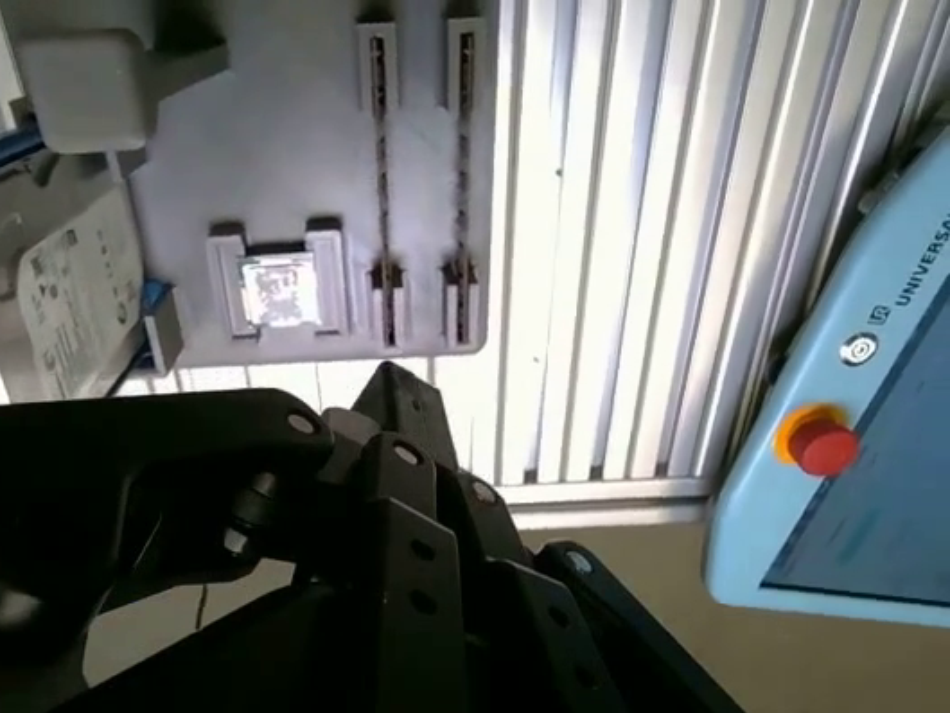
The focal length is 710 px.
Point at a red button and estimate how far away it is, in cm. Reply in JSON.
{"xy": [825, 448], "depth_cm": 34.5}
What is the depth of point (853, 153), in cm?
32.8
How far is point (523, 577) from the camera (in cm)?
9.6
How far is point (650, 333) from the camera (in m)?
0.38
